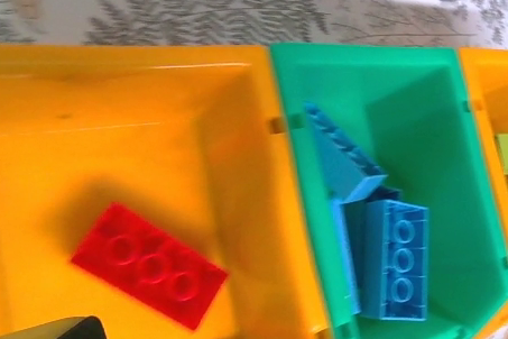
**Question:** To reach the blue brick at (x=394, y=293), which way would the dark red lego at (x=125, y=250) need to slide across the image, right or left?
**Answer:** Right.

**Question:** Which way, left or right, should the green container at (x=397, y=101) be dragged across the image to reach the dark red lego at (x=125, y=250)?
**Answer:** Left.

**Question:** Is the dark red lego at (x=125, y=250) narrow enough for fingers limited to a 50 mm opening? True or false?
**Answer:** True.

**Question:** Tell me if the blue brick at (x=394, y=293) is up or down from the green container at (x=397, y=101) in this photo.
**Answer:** Down.

